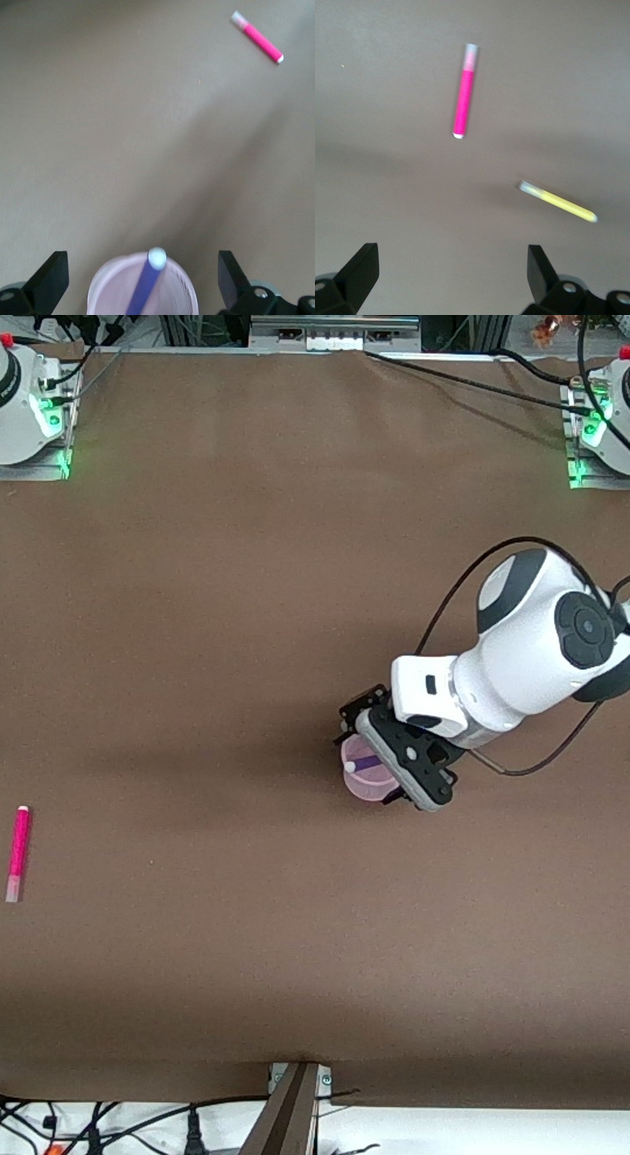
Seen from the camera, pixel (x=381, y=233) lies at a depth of 450 millimetres.
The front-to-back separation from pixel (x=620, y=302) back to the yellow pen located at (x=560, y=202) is 310 millimetres.
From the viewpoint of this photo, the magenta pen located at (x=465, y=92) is 366 millimetres away.
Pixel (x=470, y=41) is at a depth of 353 millimetres.
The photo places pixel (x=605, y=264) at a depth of 438 millimetres.
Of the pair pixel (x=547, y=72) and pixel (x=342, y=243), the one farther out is pixel (x=342, y=243).
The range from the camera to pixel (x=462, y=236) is 441 millimetres.
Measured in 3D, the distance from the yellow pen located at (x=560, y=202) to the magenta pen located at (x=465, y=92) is 226 millimetres.
